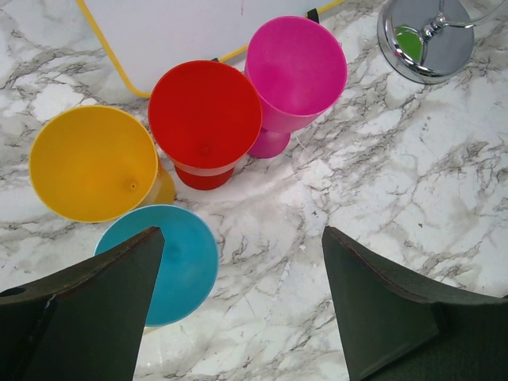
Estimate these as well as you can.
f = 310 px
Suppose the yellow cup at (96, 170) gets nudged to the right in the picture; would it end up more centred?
Yes
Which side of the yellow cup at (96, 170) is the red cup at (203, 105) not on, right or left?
Left
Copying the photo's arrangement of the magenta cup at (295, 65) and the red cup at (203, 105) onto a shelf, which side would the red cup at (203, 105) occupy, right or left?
Left
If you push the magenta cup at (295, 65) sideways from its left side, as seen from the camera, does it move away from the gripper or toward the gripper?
Away from the gripper
